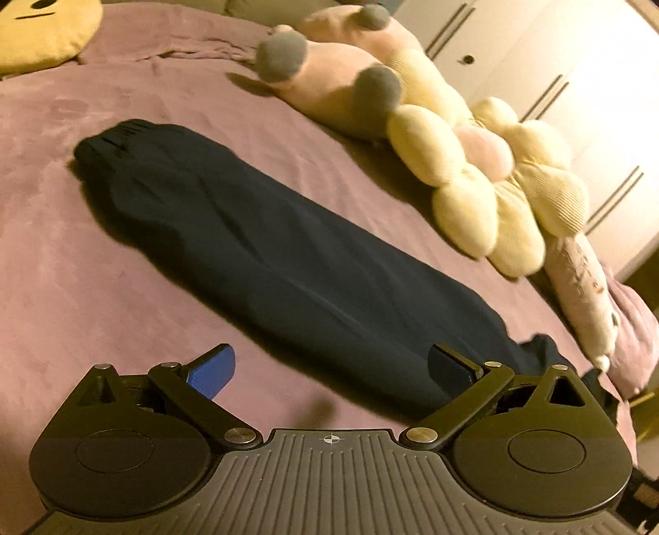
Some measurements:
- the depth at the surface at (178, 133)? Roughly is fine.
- 8 in
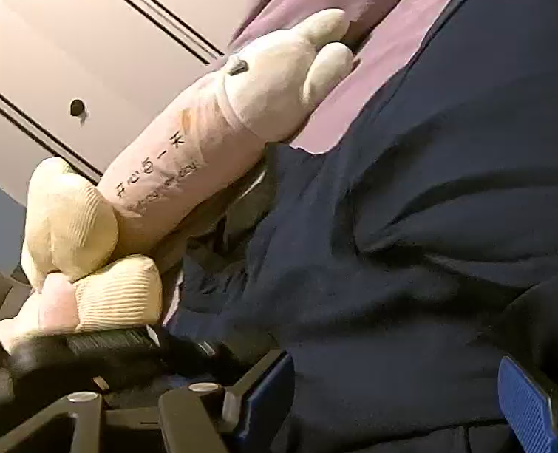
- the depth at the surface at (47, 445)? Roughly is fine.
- 3 in
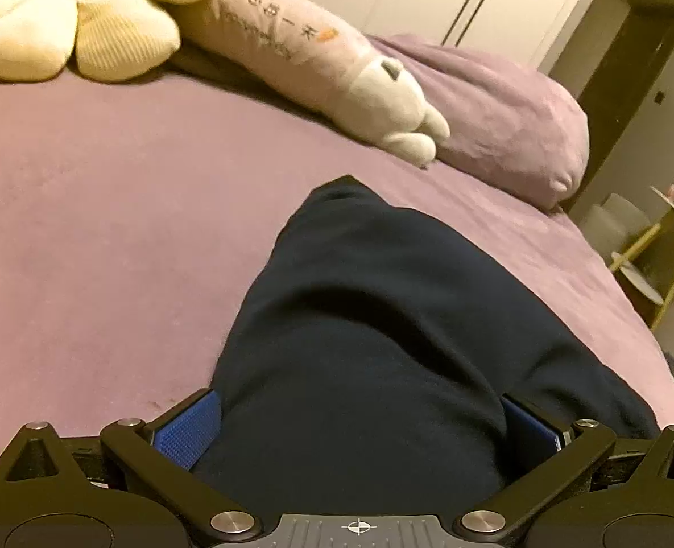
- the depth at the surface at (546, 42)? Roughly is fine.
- 66 in
